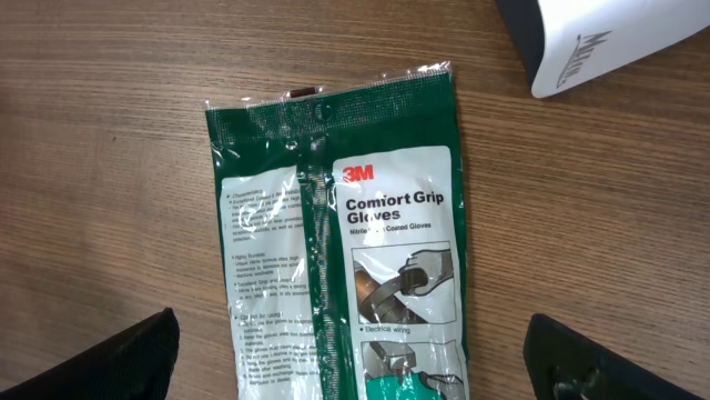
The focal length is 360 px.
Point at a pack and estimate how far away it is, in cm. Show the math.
Position in the image: (338, 181)
Edges: (223, 256), (465, 229)
Apparent size = sqrt((465 - 223)**2 + (256 - 229)**2) = 244 px
Actual size ~ 13.4 cm
Distance from the camera = focal length * actual size / apparent size = 360 * 13.4 / 244 = 19.8 cm
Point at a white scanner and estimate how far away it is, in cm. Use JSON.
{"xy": [580, 38], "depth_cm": 13.4}
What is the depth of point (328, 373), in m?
0.19
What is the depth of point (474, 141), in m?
0.19
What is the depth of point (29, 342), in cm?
24.6
